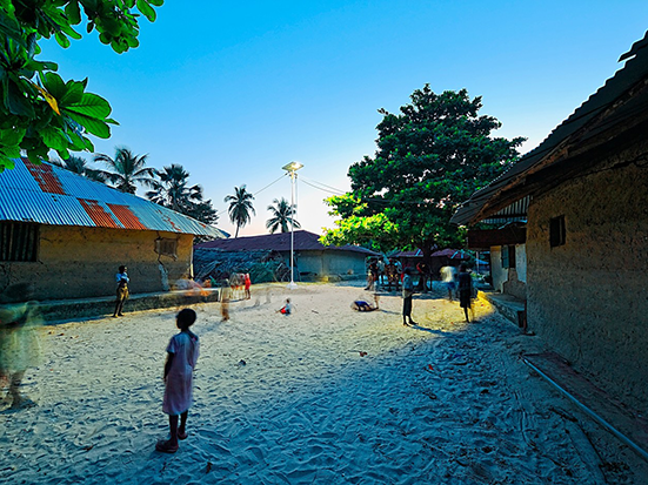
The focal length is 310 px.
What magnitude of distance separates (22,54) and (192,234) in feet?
48.1

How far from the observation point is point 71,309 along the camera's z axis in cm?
1042

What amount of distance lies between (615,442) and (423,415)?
1947mm

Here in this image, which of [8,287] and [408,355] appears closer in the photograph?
[408,355]

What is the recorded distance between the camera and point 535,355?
5828 millimetres

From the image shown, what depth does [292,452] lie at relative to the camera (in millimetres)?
3365

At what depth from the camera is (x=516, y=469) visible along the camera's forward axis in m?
3.07

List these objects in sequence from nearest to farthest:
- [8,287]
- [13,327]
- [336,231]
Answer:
1. [13,327]
2. [8,287]
3. [336,231]

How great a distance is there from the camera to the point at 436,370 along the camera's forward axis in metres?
5.87

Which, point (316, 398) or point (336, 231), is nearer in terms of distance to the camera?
point (316, 398)

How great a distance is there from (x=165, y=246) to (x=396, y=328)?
1117 centimetres

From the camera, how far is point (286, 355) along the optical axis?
22.3ft

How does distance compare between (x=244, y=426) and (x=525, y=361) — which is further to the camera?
(x=525, y=361)

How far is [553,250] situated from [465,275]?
4113mm

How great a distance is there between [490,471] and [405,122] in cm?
2021

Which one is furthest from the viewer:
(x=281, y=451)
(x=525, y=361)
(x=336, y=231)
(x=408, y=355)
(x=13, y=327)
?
(x=336, y=231)

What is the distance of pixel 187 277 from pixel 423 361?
12.6m

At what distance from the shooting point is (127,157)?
95.1 feet

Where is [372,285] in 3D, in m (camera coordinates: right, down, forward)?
(3.19, 2.89, 20.58)

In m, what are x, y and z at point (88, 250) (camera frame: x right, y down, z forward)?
(-9.04, 0.32, 11.77)

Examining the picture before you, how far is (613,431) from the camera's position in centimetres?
330

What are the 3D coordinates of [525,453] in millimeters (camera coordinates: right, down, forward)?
(2135, 2249, 3316)

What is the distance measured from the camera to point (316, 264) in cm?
2917
